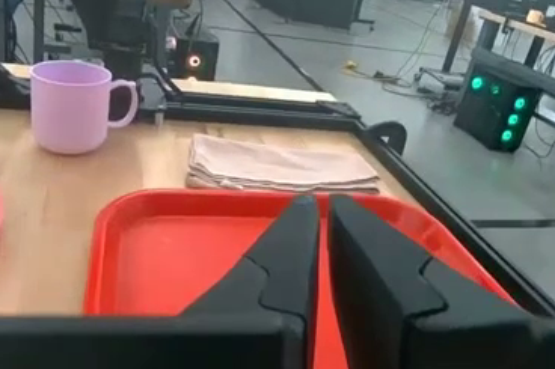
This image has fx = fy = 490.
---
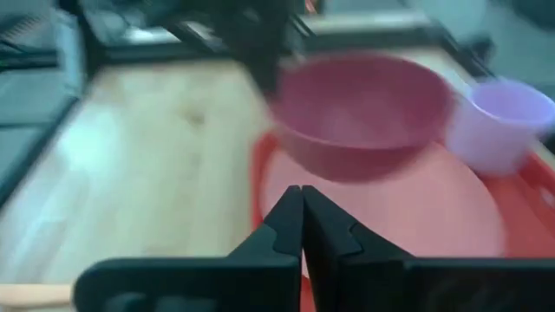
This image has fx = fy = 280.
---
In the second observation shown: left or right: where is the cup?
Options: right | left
right

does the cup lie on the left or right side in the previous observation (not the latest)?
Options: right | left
left

